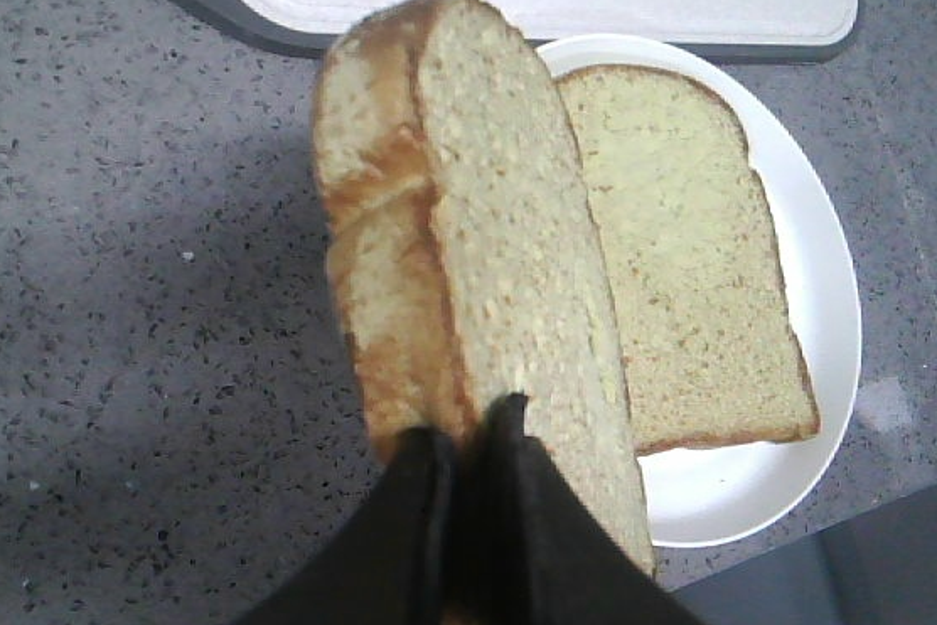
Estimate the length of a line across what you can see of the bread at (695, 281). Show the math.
Real size ≈ 13.9 cm
Edges: (650, 68), (730, 443)
Size in the image = √((730 − 650)² + (443 − 68)²) = 383 px
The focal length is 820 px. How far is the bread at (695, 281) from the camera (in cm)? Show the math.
Distance = focal length × real size / size in the image = 820 × 13.9 / 383 = 29.8 cm
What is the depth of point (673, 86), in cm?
30.8
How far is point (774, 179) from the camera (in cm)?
33.8
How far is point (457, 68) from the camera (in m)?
0.137
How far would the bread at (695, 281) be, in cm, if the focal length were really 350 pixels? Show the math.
Distance = focal length × real size / size in the image = 350 × 13.9 / 383 = 12.7 cm
